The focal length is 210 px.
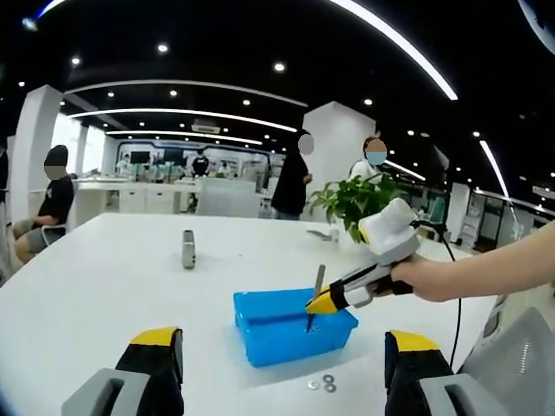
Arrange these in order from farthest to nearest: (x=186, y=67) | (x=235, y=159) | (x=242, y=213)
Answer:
(x=235, y=159), (x=186, y=67), (x=242, y=213)

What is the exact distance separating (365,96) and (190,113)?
12.862 feet

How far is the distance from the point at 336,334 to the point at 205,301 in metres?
0.245

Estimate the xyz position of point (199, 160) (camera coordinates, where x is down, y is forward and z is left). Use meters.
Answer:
(-1.212, 4.933, 1.938)

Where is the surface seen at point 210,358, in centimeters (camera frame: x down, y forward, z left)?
(19.7, 21.8, 9.3)

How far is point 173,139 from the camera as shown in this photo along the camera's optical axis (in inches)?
189.28

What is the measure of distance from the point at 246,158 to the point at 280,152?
90.0 cm

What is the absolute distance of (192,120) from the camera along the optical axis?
15.718 feet

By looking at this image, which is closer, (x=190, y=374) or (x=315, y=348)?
(x=190, y=374)

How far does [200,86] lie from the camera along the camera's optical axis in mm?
3361

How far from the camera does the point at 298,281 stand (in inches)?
19.72

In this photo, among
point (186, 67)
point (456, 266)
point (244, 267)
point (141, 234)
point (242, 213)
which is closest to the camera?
point (456, 266)

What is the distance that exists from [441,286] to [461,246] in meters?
5.966

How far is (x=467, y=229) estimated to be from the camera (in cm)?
383.7

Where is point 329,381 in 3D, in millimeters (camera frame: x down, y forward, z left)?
(222, 198, -66)

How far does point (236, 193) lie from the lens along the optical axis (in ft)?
5.426

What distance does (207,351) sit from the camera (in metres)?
0.231

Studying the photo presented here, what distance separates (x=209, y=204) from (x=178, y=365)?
63.91 inches

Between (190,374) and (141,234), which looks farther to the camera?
(141,234)

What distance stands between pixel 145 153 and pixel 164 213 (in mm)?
3278

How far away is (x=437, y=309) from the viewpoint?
1.236 ft

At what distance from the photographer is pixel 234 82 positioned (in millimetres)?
3180

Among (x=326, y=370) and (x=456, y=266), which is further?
(x=326, y=370)
